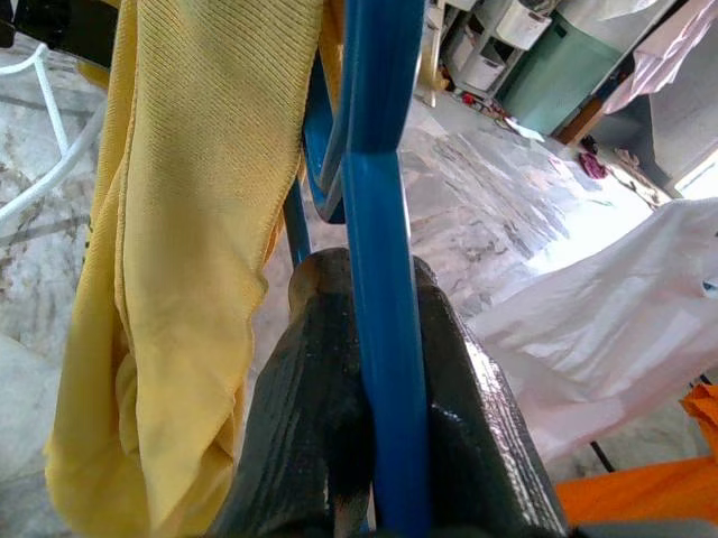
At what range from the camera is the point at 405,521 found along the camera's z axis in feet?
0.198

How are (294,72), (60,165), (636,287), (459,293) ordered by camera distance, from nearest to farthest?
(294,72)
(636,287)
(60,165)
(459,293)

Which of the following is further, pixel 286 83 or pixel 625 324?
pixel 625 324

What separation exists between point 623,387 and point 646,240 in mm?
236

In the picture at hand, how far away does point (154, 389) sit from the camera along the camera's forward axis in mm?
168

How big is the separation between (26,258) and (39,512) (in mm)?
475

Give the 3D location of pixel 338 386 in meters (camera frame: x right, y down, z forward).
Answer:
(-0.002, 0.016, 0.059)

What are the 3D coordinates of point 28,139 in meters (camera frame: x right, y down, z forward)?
(-0.766, -0.291, 1.080)

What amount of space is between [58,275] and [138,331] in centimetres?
91.4

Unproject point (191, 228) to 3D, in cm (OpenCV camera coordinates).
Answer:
(-4.8, -1.0, 13.4)

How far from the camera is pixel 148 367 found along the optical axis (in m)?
0.164

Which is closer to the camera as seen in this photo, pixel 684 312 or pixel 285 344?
pixel 285 344

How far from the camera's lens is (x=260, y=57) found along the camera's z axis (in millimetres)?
90

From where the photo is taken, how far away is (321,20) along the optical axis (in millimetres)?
85

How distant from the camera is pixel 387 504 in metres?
0.060

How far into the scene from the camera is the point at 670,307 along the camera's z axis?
0.658 metres

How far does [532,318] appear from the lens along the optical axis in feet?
2.324

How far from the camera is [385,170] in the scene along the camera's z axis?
0.060 meters

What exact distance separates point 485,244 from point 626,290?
949 millimetres

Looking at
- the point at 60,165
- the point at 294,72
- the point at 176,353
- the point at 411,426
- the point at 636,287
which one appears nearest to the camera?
the point at 411,426

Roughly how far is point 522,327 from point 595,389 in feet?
0.488

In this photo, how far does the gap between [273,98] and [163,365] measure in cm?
11.0

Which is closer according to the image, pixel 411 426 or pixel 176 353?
pixel 411 426
